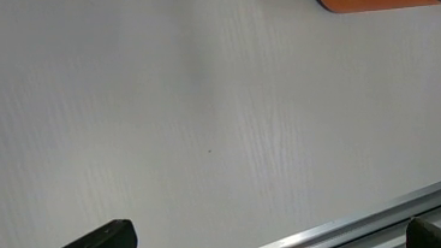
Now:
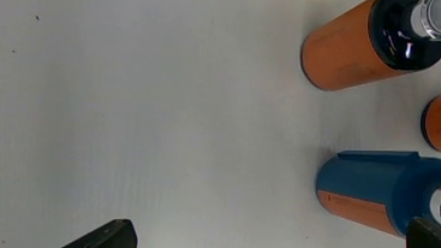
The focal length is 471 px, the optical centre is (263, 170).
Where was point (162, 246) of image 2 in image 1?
[44, 209]
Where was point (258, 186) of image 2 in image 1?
[135, 111]
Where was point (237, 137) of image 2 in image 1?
[89, 62]
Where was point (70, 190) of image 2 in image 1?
out of view
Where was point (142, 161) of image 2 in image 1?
out of view
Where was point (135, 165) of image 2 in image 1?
out of view
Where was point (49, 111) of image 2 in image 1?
out of view
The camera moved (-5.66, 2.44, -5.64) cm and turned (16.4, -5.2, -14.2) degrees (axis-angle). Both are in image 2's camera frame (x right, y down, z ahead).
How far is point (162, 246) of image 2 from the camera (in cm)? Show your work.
Match in image 1: (44, 209)
Lens distortion: small
With the camera's turn undone = (44, 209) rotated by (-16.4, 5.2, 14.2) degrees = (65, 294)
Shift in x = 65 - 162 = -97 px
Pixels from centre = 65 - 263 = -198 px
Depth = (focal length * move right - pixels from centre * move ahead) / shift = (471 * (-5.66) - (-198) * (-5.64)) / (-97) = (-2665.86 - 1116.72) / (-97) = -3782.58 / (-97) = 39.0 cm
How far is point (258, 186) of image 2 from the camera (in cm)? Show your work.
Match in image 1: (135, 111)
Lens distortion: small
With the camera's turn undone = (135, 111) rotated by (-16.4, 5.2, 14.2) degrees = (181, 221)
Shift in x = 181 - 258 = -77 px
Pixels from centre = 181 - 263 = -82 px
Depth = (focal length * move right - pixels from centre * move ahead) / shift = (471 * (-5.66) - (-82) * (-5.64)) / (-77) = (-2665.86 - 462.48) / (-77) = -3128.34 / (-77) = 40.6 cm
